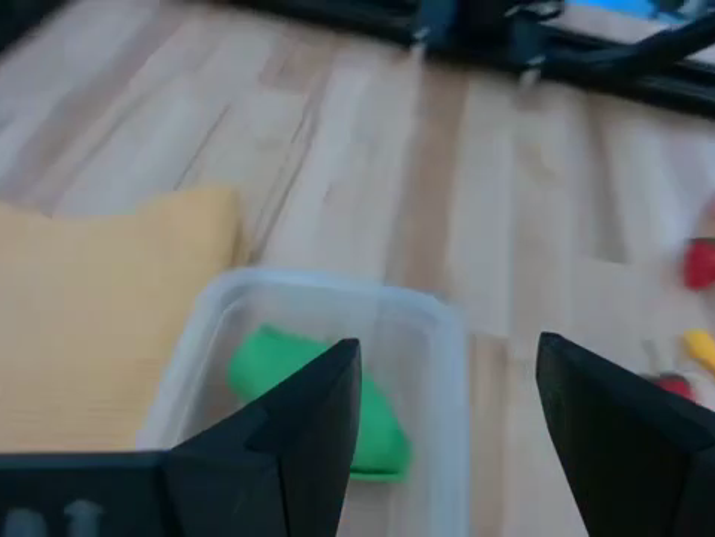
Question: camera to the surface at (x=315, y=388) distance pls
Measure in cm. Format: JSON
Answer: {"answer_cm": 7.9}

Question: When you look at this photo, can you tell me which of the two, the surface at (x=9, y=52) or the surface at (x=230, y=491), is positioned farther away from the camera that took it? Format: JSON
Answer: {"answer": "surface at (x=9, y=52)"}

Question: Under 77 centimetres from the camera, the surface at (x=435, y=29)? Format: JSON
Answer: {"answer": true}

Question: hey which is further back, the surface at (x=389, y=223) or the surface at (x=118, y=23)
Format: JSON
Answer: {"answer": "surface at (x=118, y=23)"}

